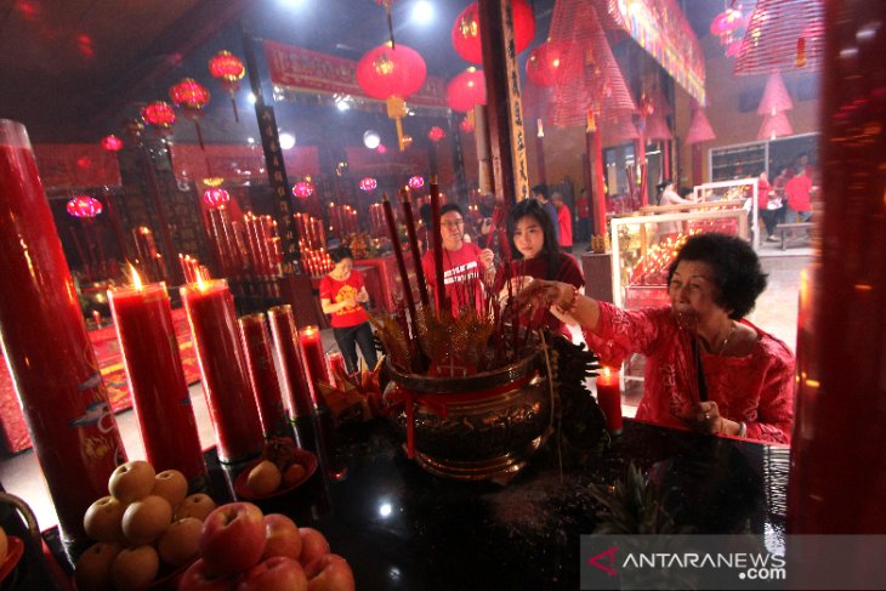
check: width of the large red candle at pixel (157,380) < 0.14 ft?
[A] No
[B] Yes
Answer: A
What size is the hanging lantern tassel at pixel (397,117) along its longest edge?
[A] 1.1 ft
[B] 0.6 ft
Answer: A
Find the depth of the large red candle at pixel (157,380).
[A] 6.8 ft
[B] 4.5 ft
[C] 3.0 ft
Answer: C
Could you tell me the width of the hanging lantern tassel at pixel (397,117) (feet)?
Answer: 0.3 ft
Any idea how wide the red lampshade at pixel (391,72) is?
[A] 1.3 ft
[B] 2.8 ft
Answer: A
If you stretched a string from the hanging lantern tassel at pixel (397,117) straight to the large red candle at pixel (157,380), how long would it be?
[A] 19.1 ft
[B] 8.9 ft
Answer: B
So how far away from us is the hanging lantern tassel at pixel (397,117) in this picture?
[A] 11.0 ft
[B] 19.8 ft
Answer: A
